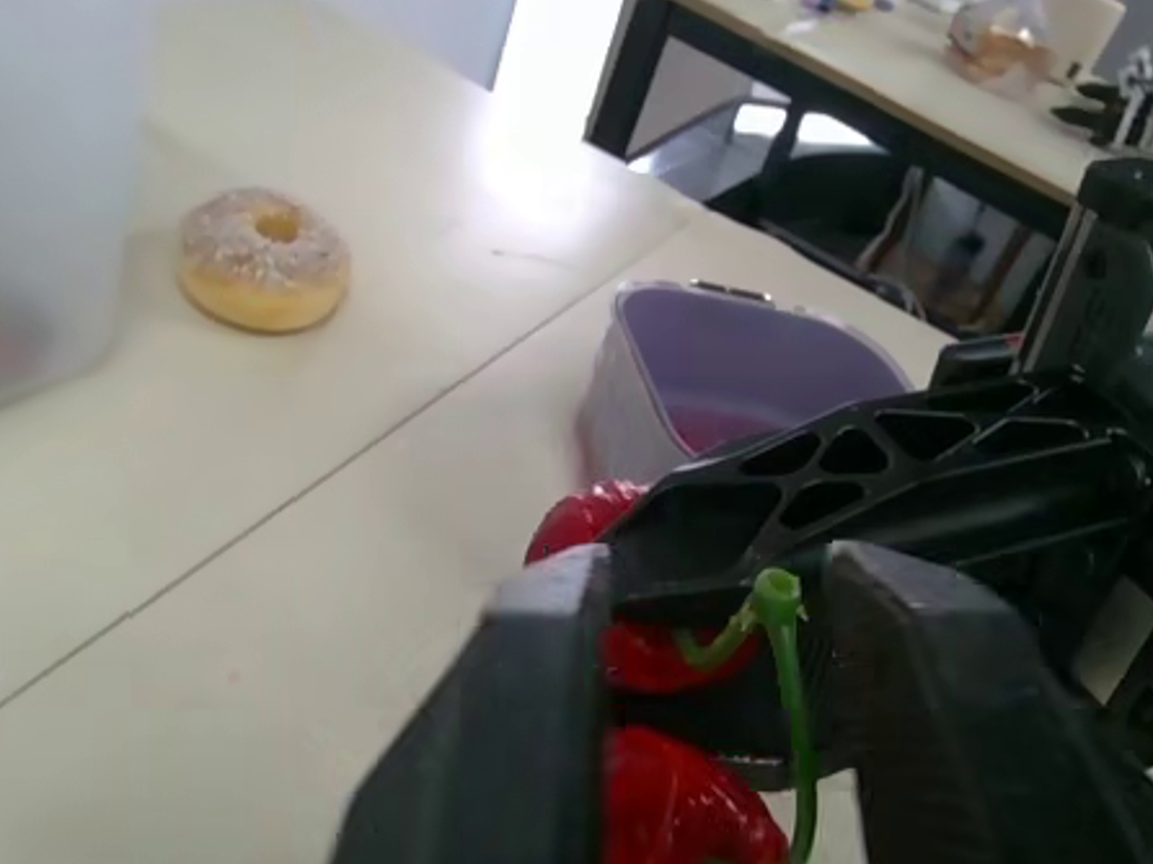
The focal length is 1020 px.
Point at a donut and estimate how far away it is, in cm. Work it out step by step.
Location: (259, 262)
Edges: (179, 261), (347, 261)
Size in the image = 347 - 179 = 168 px
Physical size: about 7.3 cm
Depth = focal length * physical size / size in the image = 1020 * 7.3 / 168 = 44.3 cm
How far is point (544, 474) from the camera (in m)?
0.452
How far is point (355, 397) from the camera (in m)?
0.447
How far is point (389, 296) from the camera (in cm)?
51.3
